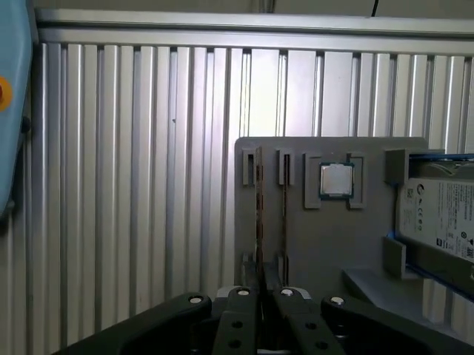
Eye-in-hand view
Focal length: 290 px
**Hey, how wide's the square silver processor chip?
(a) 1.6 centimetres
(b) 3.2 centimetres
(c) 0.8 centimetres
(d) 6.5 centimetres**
(b)

